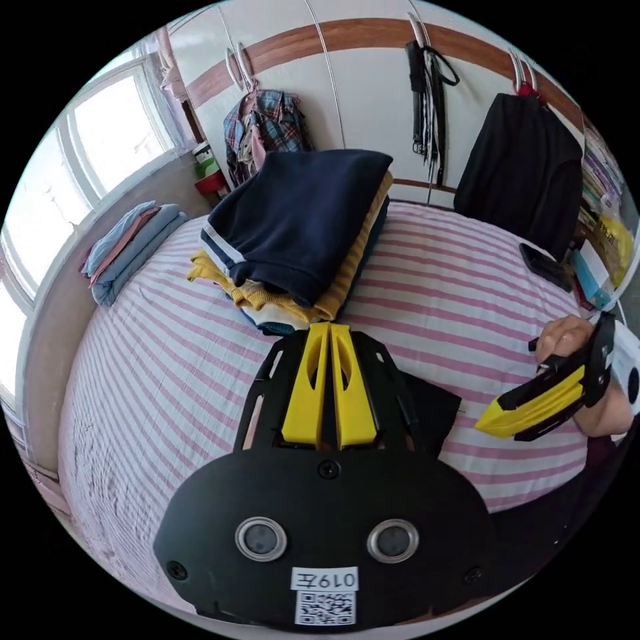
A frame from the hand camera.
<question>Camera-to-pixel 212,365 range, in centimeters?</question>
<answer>28.4</answer>
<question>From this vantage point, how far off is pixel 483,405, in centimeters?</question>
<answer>17.8</answer>
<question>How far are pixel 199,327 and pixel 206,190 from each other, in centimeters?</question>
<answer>148.0</answer>
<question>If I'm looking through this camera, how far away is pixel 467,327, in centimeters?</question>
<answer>23.0</answer>
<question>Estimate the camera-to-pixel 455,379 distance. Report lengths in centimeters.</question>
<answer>20.4</answer>
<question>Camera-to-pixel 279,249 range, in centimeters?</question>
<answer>19.3</answer>
